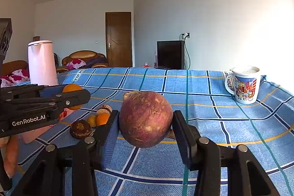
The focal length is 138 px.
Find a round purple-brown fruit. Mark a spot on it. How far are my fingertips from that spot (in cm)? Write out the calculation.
Where the fingertips would meet: at (146, 115), depth ≈ 12.9 cm
Round purple-brown fruit: at (145, 119), depth ≈ 9.5 cm
Forward = object depth - fingertip depth = 9.5 - 12.9 = -3.4 cm
Right of the fingertips ≈ -0.1 cm
Down from the fingertips ≈ -0.7 cm
Total distance = √(forward² + right² + down²) = √((-3.4)² + (-0.1)² + (-0.7)²) = 3.5 cm
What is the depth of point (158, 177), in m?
0.140
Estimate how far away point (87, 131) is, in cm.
22.0
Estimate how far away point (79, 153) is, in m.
0.060
